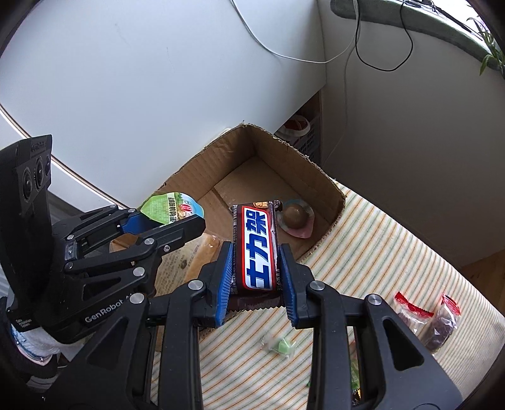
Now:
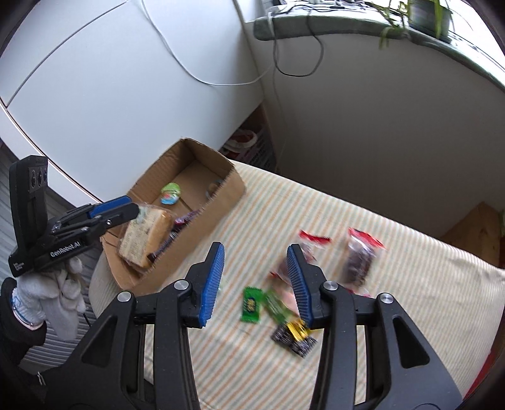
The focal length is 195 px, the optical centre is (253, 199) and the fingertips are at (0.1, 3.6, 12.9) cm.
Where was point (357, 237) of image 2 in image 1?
[447, 306]
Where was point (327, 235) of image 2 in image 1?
[423, 302]
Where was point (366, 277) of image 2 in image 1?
[442, 346]
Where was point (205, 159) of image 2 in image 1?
[276, 160]
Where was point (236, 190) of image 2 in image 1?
[334, 226]
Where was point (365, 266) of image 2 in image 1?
[446, 339]
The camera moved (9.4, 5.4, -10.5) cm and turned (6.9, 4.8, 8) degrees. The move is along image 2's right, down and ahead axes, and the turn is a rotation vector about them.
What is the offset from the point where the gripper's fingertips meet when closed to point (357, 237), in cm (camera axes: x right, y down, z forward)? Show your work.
Match in image 1: (447, 306)
Lens distortion: too large to triangulate
Estimated depth ≈ 21.3 cm
Right of the camera ≈ 12.9 cm
Down from the camera ≈ 4.7 cm
Offset = (right, down, depth) - fingertips = (12.9, 4.7, 21.3) - (0.1, 3.6, 12.9) = (12.8, 1.1, 8.4) cm
Between the fingers? no
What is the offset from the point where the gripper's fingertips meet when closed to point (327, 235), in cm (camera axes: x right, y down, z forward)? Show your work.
Match in image 1: (423, 302)
Lens distortion: too large to triangulate
Estimated depth ≈ 24.5 cm
Right of the camera ≈ 9.9 cm
Down from the camera ≈ 4.8 cm
Offset = (right, down, depth) - fingertips = (9.9, 4.8, 24.5) - (0.1, 3.6, 12.9) = (9.8, 1.2, 11.6) cm
Between the fingers? no
